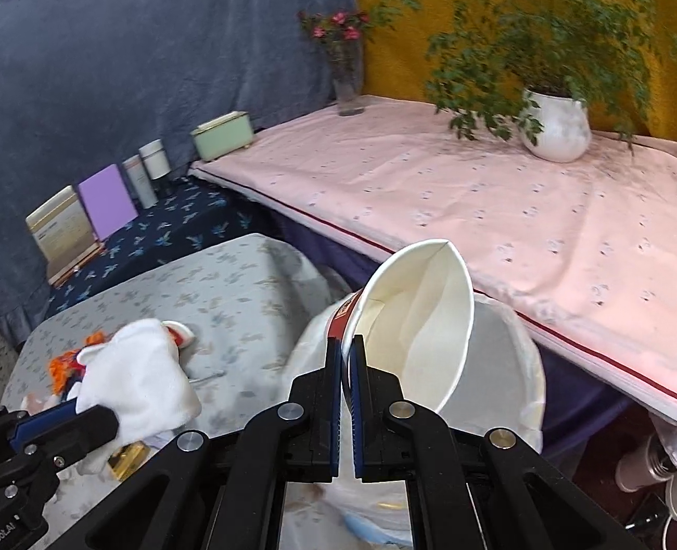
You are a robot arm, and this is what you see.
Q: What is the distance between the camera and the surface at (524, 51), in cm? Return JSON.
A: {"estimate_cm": 44}
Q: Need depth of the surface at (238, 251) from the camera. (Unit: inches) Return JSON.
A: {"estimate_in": 21}
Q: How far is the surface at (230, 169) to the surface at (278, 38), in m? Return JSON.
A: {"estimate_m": 0.60}
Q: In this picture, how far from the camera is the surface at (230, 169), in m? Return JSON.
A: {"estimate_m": 0.78}
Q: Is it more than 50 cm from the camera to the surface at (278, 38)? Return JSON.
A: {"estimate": true}
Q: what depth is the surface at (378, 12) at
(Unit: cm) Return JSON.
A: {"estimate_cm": 41}
